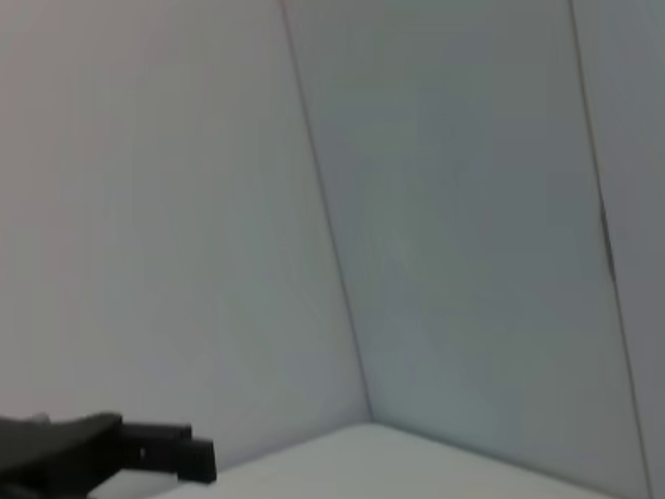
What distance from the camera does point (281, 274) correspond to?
995mm

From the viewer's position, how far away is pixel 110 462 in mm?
474

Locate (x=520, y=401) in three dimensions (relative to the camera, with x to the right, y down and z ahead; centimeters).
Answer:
(14.5, 11.8, 78.3)

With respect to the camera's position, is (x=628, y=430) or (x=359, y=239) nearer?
(x=628, y=430)

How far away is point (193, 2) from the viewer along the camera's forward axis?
95.4cm

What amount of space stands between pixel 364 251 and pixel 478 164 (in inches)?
8.83

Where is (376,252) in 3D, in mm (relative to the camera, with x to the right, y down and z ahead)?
(40, 3, 935)

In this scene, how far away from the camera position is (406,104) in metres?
0.825

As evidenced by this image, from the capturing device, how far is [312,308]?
1.009 metres

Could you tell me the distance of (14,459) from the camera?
445mm

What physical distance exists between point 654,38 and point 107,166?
51.8cm

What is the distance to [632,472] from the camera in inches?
26.88

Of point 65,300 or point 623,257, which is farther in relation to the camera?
point 65,300

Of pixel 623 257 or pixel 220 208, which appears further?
pixel 220 208

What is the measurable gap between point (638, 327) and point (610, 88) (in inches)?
5.97

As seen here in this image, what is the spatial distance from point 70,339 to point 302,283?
0.223 m

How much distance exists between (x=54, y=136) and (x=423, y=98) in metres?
0.326

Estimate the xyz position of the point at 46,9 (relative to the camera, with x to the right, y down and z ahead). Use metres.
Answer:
(-0.243, -0.205, 0.899)

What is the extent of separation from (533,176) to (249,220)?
0.356 m

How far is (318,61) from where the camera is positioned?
94.7cm

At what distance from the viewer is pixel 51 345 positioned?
0.905 m
